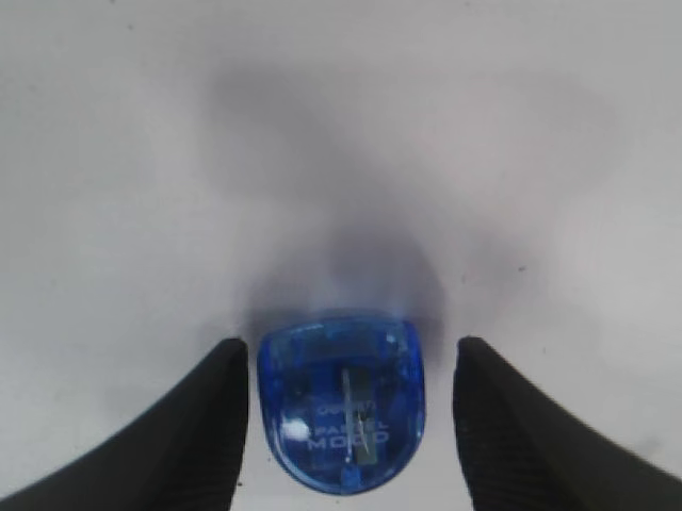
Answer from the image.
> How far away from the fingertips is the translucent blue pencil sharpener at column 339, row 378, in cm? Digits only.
1.2
